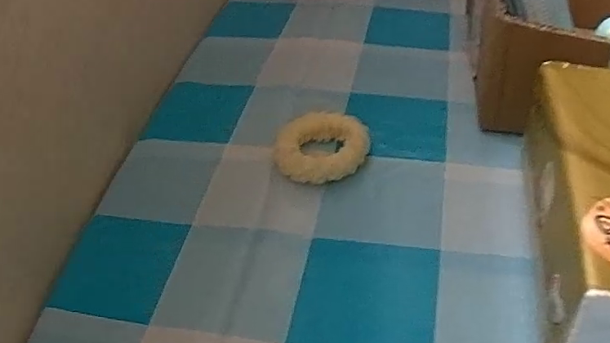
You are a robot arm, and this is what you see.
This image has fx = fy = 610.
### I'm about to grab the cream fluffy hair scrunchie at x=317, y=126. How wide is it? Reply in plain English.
The cream fluffy hair scrunchie at x=317, y=126 measures 0.045 m across.

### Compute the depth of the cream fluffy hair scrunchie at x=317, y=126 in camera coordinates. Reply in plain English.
The cream fluffy hair scrunchie at x=317, y=126 appears at a camera distance of 0.301 m.

